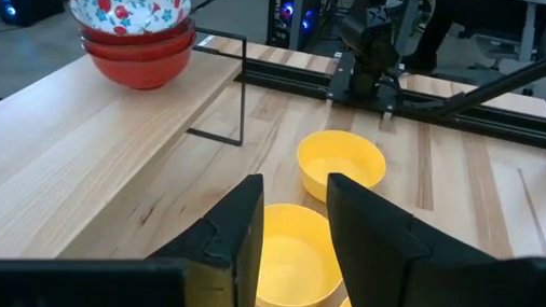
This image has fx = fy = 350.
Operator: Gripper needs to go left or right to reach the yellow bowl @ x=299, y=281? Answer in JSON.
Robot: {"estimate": "right"}
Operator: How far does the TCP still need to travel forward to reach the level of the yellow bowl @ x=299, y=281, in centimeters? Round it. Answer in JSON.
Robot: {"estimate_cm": 20}
